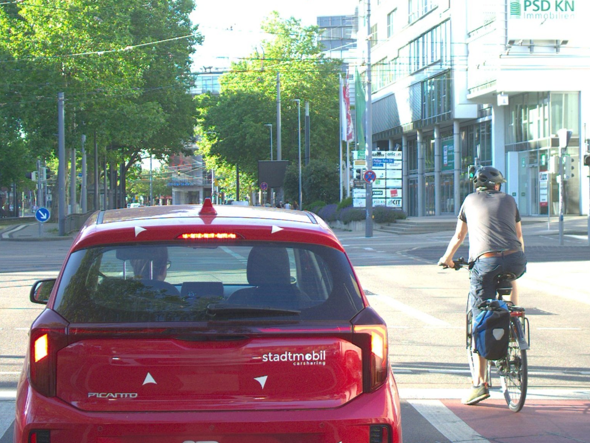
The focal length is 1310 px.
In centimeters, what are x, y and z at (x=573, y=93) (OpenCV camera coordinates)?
(1423, -650, 6708)

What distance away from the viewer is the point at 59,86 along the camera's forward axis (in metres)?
62.1

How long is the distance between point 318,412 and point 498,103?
236 ft

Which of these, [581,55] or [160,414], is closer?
[160,414]

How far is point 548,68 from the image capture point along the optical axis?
219 feet

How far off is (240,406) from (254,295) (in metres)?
0.44

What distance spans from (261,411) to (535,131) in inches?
2687

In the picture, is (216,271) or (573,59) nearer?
(216,271)

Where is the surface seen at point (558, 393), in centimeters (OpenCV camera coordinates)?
(215, 139, 1073)

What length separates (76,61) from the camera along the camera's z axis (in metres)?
61.6

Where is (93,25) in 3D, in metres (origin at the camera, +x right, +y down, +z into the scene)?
(-9.46, -9.15, 61.32)

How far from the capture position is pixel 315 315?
534 centimetres

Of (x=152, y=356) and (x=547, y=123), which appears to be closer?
(x=152, y=356)

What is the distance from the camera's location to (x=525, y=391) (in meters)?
9.61

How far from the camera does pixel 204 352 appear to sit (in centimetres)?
517

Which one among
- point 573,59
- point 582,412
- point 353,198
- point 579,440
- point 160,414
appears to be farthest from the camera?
point 353,198

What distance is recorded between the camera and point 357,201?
73121 millimetres

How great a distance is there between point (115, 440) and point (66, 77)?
193 feet

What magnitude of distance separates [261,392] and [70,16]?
193ft

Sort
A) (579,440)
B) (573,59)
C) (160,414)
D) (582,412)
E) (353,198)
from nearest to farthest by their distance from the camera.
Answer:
1. (160,414)
2. (579,440)
3. (582,412)
4. (573,59)
5. (353,198)

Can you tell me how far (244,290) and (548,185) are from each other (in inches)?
2574

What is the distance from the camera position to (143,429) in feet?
16.6

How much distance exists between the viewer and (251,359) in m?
5.12
